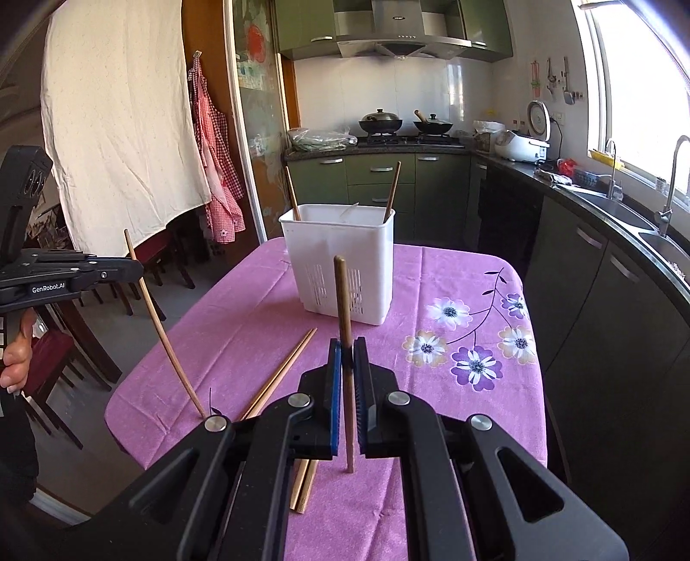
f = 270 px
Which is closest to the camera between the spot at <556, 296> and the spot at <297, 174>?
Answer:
The spot at <556, 296>
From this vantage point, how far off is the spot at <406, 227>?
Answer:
Approximately 6.2 feet
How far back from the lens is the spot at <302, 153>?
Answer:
Approximately 5.4 feet
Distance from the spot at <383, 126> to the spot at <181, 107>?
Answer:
Approximately 4.3 feet
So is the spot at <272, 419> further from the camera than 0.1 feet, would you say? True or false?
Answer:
True
